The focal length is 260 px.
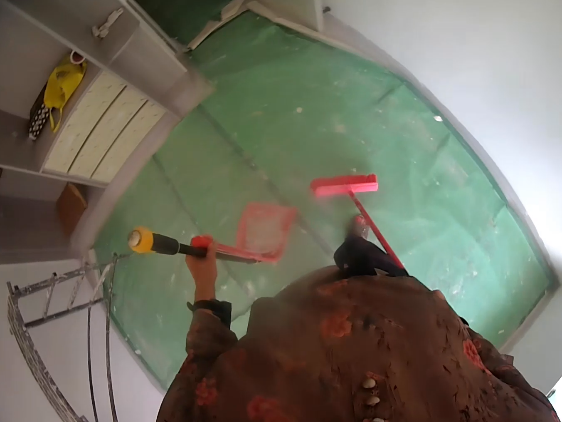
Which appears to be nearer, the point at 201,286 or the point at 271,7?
the point at 201,286

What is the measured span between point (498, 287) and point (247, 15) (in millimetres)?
2564

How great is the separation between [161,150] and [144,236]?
1.495 m

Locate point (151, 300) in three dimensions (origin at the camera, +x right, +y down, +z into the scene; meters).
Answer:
(-0.922, 0.610, 1.555)

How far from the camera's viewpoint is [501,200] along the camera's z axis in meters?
1.084

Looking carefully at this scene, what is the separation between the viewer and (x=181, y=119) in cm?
154.8

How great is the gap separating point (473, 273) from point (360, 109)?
3.834 ft

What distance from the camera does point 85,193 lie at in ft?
5.428

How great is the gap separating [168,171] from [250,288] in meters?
0.911

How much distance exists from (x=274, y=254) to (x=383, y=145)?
0.828 m

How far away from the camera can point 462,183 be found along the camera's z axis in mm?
1186

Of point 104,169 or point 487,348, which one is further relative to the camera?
point 104,169

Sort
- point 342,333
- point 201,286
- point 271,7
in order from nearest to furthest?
1. point 342,333
2. point 201,286
3. point 271,7

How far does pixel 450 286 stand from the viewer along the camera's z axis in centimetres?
116.3

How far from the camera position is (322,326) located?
0.238m

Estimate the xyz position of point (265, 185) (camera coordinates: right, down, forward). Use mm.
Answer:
(-87, -141, 1426)

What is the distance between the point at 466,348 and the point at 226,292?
137.1 centimetres

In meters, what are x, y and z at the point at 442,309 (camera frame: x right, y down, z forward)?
(0.173, 0.107, 0.222)

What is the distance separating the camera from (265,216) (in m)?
1.217

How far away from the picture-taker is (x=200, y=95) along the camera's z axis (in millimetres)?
1547

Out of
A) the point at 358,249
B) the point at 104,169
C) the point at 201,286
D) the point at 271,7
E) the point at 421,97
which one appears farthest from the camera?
the point at 104,169

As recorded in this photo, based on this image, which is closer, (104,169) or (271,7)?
(271,7)

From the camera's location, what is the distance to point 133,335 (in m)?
1.601
